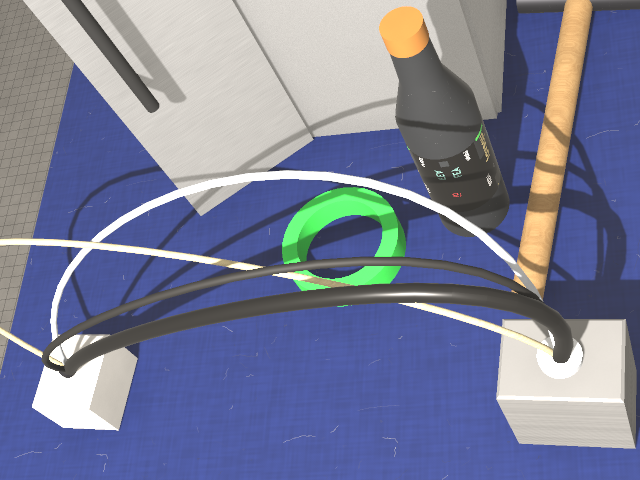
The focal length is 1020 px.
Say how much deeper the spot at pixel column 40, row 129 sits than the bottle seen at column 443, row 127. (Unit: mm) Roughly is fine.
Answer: 1483 mm farther.
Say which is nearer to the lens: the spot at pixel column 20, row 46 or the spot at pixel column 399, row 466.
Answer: Should be the spot at pixel column 399, row 466.
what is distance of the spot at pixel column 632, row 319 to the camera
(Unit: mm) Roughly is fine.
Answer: It's 765 mm away.
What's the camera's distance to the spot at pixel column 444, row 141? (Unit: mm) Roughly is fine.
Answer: Depth: 736 mm.
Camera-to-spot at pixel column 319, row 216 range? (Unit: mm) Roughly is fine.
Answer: Roughly 890 mm from the viewpoint.
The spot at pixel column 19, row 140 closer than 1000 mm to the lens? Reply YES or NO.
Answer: NO
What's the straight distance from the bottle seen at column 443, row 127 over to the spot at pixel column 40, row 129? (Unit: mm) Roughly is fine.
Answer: That's roughly 1644 mm.
